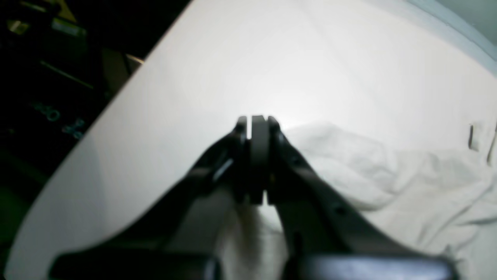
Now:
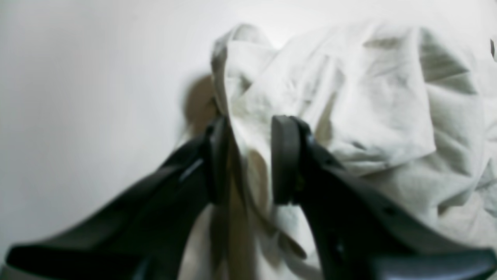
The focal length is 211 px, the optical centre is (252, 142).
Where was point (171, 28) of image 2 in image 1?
hidden
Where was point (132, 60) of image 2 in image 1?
hidden
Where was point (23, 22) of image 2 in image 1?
[138, 168]
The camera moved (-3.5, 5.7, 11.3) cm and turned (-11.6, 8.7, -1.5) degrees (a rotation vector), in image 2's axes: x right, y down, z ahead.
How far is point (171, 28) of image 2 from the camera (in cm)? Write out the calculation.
In image 1: hidden, so can't triangulate
Estimated depth ≈ 16.1 cm
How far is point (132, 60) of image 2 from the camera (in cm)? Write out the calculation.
In image 1: hidden, so can't triangulate
Estimated depth ≈ 14.9 cm
